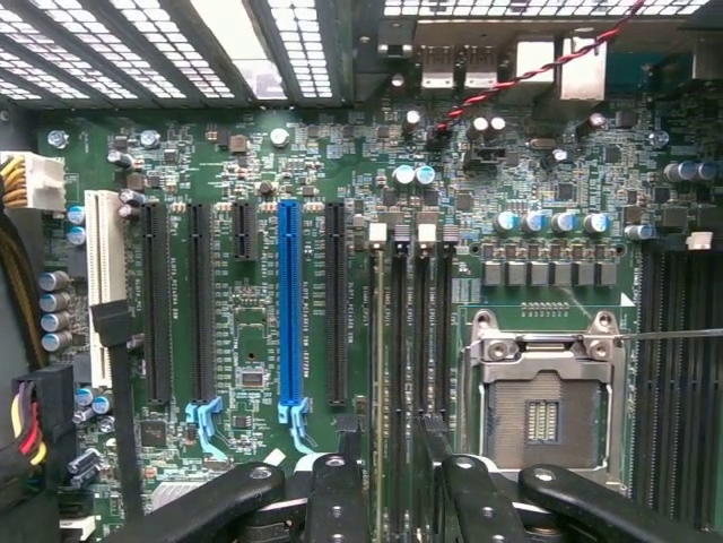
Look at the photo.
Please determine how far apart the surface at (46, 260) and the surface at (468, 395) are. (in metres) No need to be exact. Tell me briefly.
roughly 0.20 m
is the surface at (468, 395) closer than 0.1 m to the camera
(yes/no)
no
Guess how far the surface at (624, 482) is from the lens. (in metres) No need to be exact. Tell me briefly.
It's about 0.21 m away.
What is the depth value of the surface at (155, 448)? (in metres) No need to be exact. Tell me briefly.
Looks like 0.21 m.
